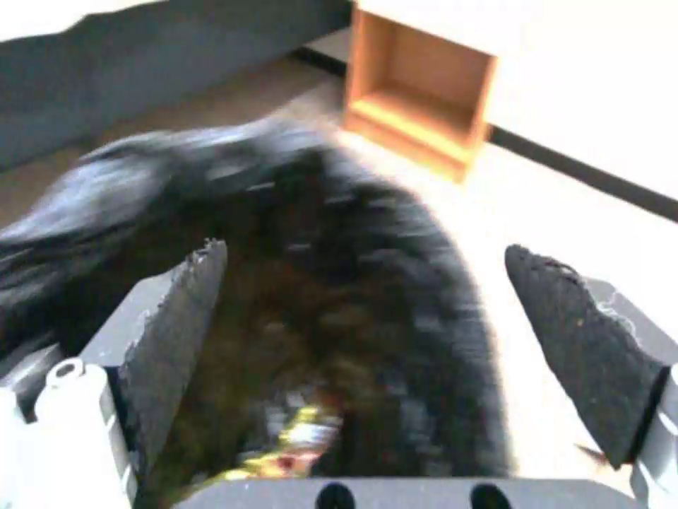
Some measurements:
Going by depth from the camera, is the point at [582, 146] the nearer one relative to the point at [342, 259]? Write 1 for yes and 0 for no.
Answer:
0
Depth of the point at [439, 97] from the viewer, in m?
Answer:
Roughly 1.188 m from the viewpoint.
I need to know which of the point at [366, 119] and the point at [360, 188] is farther from the camera.
Answer:
The point at [366, 119].
Estimate how far from the lens the point at [135, 106] is. I need it in m.
Answer:
Approximately 0.586 m.
Quick one: depth of the point at [129, 181], in m?
Answer:
Its depth is about 0.173 m.
